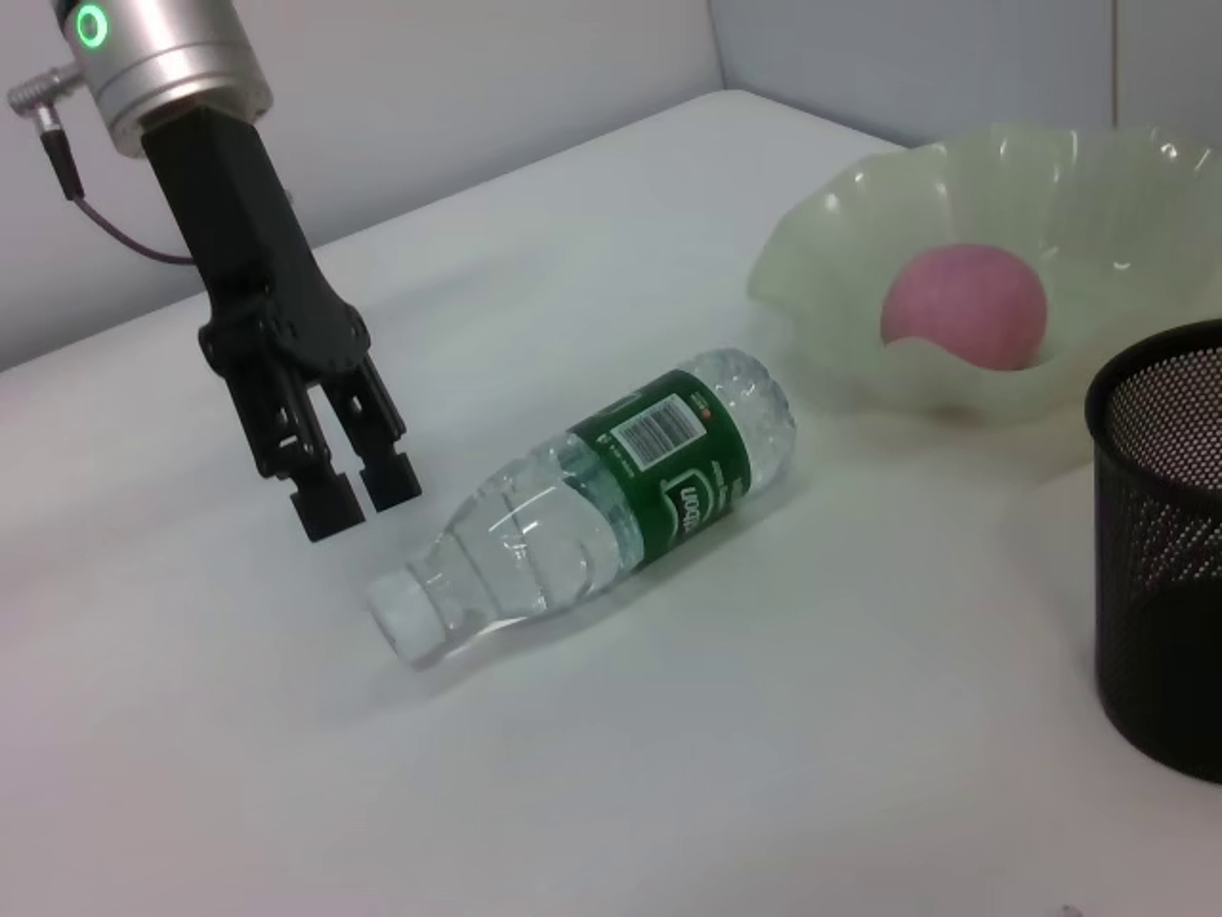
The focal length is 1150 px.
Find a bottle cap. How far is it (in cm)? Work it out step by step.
Position in the image: (405, 612)
Endpoints: (383, 579), (430, 655)
Apparent size = √((430 − 383)² + (655 − 579)²) = 89 px
Actual size ≈ 3.3 cm
Depth = focal length × actual size ÷ apparent size = 1150 × 3.3 ÷ 89 = 42.6 cm
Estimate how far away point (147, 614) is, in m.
0.52
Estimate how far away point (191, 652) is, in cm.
48.9
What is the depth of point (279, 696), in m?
0.45
